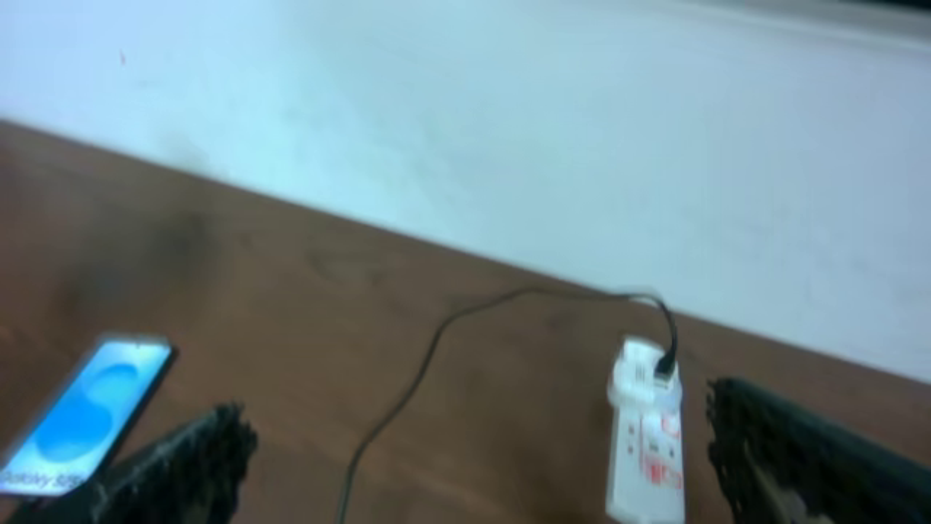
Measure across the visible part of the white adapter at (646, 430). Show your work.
Actual size ≈ 6.8 cm
Edge pixels: (613, 430), (680, 430)
Size in pixels = 680 - 613 = 67 px
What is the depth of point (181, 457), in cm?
7.3
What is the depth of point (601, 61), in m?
0.509
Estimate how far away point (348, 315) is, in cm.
57.4
